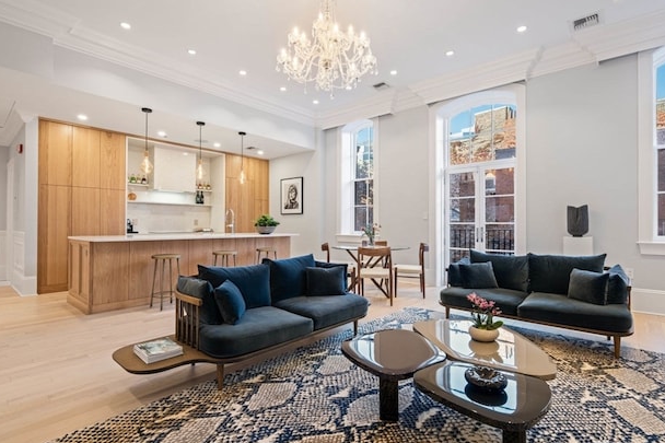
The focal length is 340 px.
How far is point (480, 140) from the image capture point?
613 cm

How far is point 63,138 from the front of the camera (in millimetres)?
5980

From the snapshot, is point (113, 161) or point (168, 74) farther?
point (113, 161)

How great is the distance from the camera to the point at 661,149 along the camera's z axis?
4414 millimetres

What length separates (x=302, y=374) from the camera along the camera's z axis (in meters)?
2.67

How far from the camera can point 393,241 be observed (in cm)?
695

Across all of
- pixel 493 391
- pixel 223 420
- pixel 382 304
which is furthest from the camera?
pixel 382 304

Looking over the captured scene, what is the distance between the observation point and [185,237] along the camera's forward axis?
215 inches

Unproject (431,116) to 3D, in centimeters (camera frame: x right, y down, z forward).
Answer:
(187, -197, 642)

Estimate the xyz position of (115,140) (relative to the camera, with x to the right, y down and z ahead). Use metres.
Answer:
(-4.12, -1.53, 6.58)

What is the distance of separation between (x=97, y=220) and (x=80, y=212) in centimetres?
29

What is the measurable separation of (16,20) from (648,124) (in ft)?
25.7

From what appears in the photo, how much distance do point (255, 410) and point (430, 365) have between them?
3.73ft

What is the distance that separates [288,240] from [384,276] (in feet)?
9.40

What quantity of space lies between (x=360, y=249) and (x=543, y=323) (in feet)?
8.48

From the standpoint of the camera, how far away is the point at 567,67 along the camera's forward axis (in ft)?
16.4

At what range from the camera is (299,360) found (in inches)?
117

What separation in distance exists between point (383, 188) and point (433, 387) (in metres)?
5.58

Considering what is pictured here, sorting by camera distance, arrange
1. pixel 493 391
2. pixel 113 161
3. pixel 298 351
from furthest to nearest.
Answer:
pixel 113 161, pixel 298 351, pixel 493 391

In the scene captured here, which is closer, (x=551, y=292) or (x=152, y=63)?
(x=551, y=292)

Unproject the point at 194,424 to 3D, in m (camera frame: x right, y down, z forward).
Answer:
(-0.81, 1.20, 2.02)

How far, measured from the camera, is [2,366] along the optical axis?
2.87 m

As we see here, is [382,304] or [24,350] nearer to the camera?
[24,350]
